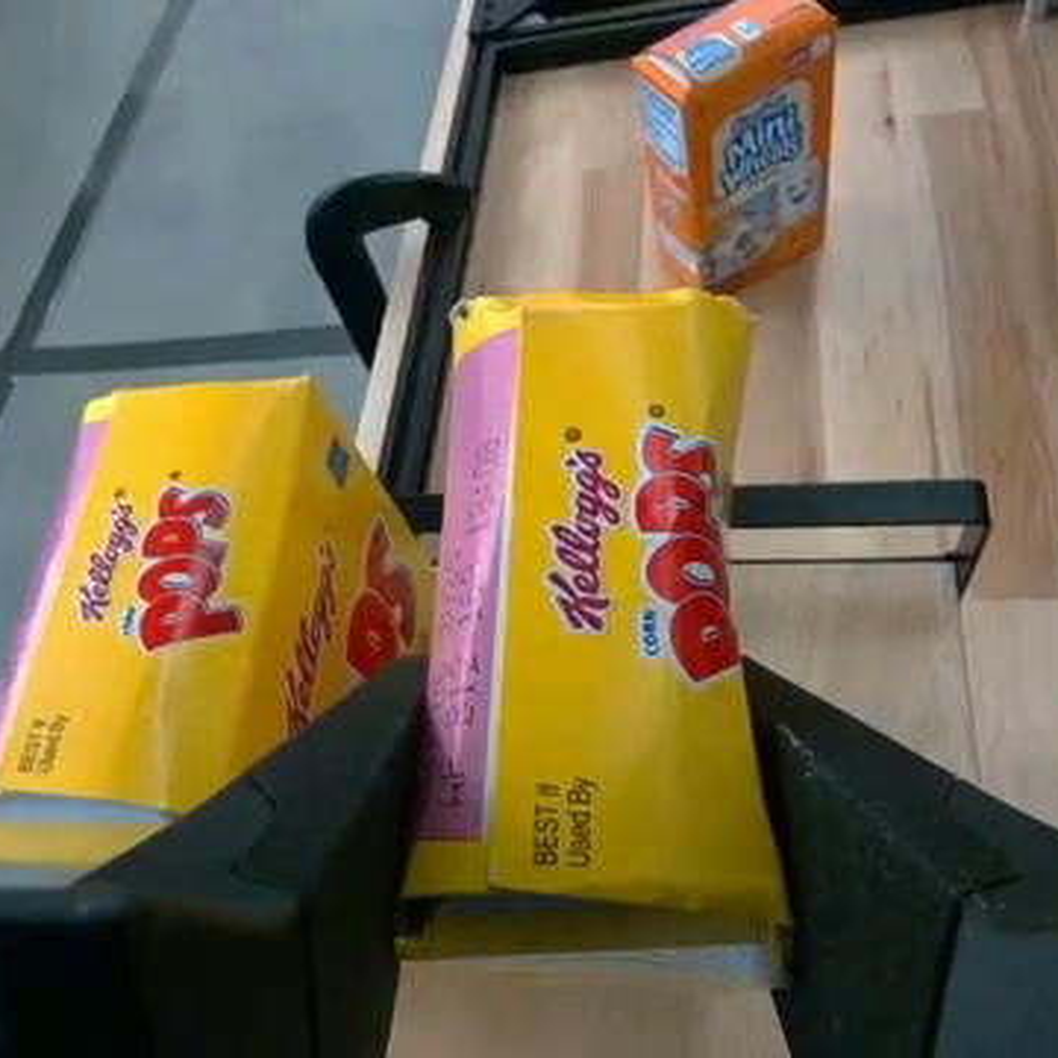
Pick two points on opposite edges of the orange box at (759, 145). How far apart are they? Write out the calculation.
Actual span ~ 8.6 cm
Endpoints: (648, 145), (830, 145)
Span in the image = 830 - 648 = 182 px
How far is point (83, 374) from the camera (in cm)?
194.0
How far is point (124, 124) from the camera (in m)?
2.413
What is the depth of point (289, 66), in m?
2.357
